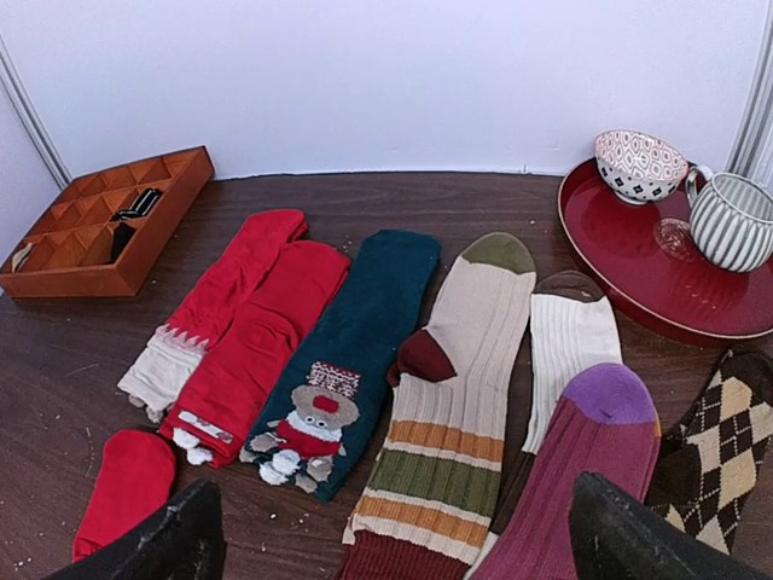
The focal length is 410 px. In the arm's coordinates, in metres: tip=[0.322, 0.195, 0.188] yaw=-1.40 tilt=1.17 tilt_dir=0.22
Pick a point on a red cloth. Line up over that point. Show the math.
Red cloth: pixel (232, 383)
Going straight down, the gripper lands at: (435, 561)
Gap right in the image ≈ -0.161 m
Gap up in the image ≈ 0.139 m
Image right, in the arm's axes = (cos(yaw), sin(yaw)) = (cos(-1.40), sin(-1.40)) = (0.170, -0.985)
Image up, in the arm's axes = (-sin(yaw), cos(yaw)) = (0.985, 0.170)
Move = gap right * image right + gap up * image up = -0.161 * (0.170, -0.985) + 0.139 * (0.985, 0.170) = (0.110, 0.182) m
New position = tip + move = (0.322, 0.195) + (0.110, 0.182) = (0.432, 0.377) m
Distance to move = sqrt(0.110^2 + 0.182^2) = 0.213 m
Lined up before the move (within 0.02 m)? 0.213 >= 0.02, so no
